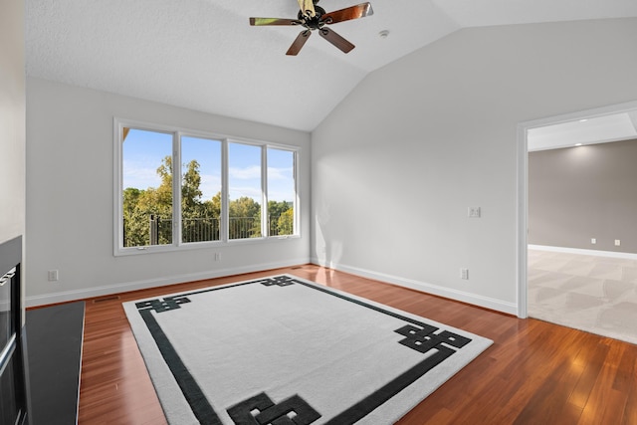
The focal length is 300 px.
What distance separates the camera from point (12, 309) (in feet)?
7.22

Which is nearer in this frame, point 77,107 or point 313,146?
point 77,107

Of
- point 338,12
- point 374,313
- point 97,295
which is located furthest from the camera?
point 97,295

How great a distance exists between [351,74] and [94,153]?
3.85m

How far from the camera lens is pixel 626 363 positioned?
7.39ft

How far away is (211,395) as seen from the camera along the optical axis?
1.86m

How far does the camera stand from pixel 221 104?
4672 mm

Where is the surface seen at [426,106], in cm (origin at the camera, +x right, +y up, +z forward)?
(147, 144, 407)

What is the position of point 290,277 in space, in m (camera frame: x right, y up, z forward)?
(-0.46, -1.05, 4.86)

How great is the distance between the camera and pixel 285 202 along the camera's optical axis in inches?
231

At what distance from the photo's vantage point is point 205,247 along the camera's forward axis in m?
4.77

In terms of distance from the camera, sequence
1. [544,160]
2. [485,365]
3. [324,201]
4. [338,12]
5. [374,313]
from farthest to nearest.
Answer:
1. [544,160]
2. [324,201]
3. [374,313]
4. [338,12]
5. [485,365]

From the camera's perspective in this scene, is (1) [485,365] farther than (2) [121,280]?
No

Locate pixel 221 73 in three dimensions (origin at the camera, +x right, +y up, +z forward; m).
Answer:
(-1.34, 1.92, 4.12)

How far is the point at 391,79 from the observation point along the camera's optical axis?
14.8ft

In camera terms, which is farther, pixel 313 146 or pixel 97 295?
pixel 313 146

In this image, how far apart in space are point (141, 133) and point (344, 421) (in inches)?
174

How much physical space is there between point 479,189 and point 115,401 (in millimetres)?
3863

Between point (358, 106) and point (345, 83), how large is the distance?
43 centimetres

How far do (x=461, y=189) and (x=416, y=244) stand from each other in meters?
0.96

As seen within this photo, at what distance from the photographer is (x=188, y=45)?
3570mm

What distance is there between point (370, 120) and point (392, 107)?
44cm

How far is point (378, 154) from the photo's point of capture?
472cm
